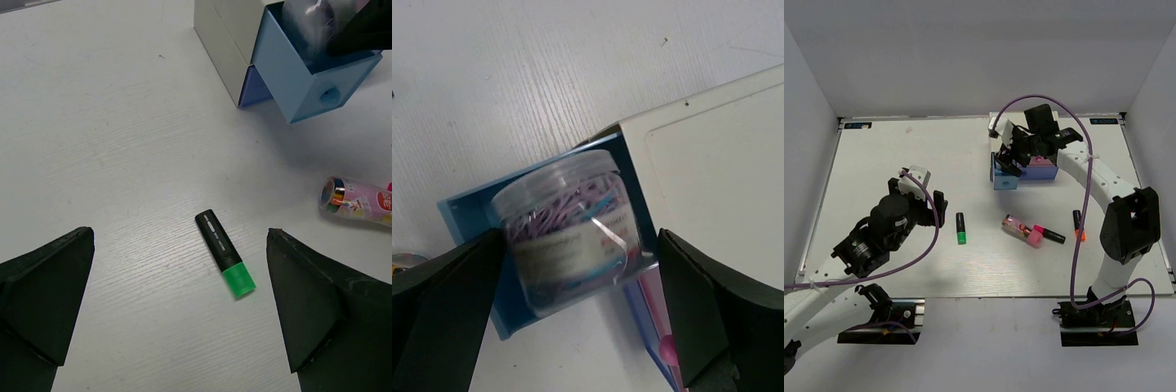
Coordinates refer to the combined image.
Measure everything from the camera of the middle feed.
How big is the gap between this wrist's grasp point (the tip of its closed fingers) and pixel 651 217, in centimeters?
3.9

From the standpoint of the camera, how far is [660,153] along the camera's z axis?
16.0cm

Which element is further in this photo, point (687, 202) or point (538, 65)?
point (538, 65)

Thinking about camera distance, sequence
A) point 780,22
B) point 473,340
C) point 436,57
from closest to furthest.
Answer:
point 473,340, point 436,57, point 780,22

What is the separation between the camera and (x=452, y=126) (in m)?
0.29

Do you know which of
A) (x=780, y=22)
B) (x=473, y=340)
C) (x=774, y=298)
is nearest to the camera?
(x=774, y=298)

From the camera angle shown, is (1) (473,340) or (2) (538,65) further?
(2) (538,65)

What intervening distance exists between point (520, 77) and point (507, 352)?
10.37 inches

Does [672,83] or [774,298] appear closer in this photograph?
[774,298]

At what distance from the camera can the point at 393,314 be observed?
6.8cm

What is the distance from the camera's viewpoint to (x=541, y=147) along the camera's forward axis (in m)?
0.30

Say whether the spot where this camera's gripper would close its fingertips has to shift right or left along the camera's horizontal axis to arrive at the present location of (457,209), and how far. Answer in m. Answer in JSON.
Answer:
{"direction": "left", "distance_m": 0.059}

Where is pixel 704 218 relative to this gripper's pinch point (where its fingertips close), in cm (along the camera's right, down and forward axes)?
(6.5, -0.7, 1.8)

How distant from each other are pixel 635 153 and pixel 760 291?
0.304 ft

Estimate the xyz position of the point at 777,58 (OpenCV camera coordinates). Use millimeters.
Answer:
(209, -152, 348)

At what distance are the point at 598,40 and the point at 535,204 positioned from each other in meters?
0.24

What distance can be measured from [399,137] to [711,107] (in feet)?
0.84

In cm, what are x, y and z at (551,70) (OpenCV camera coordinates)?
(-3.5, -11.9, 30.3)

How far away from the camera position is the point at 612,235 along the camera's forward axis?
13.1 cm

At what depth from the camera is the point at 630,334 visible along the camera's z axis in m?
0.34

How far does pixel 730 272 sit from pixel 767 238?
0.328 ft

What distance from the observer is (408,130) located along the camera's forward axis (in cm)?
28.3

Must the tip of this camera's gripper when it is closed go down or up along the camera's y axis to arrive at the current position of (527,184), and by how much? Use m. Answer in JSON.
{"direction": "up", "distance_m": 0.023}

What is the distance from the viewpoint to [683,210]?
164 mm

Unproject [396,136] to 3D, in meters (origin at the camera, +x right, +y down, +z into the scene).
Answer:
(-0.167, -0.052, 0.281)

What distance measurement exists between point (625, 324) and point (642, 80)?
0.25m

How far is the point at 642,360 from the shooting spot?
339mm
